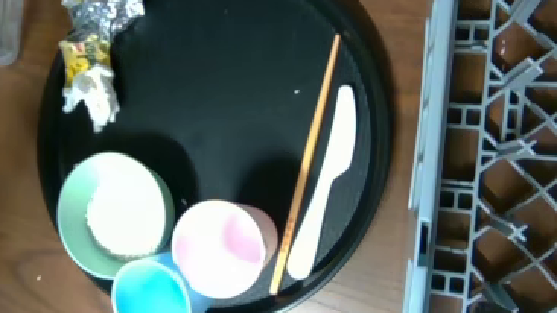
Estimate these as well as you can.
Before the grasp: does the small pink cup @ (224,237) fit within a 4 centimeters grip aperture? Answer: No
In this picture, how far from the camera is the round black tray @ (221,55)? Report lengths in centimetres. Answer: 47.9 centimeters
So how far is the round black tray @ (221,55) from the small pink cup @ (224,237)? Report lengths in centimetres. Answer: 18.8 centimeters
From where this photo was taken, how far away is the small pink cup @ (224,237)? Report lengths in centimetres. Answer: 38.6 centimeters
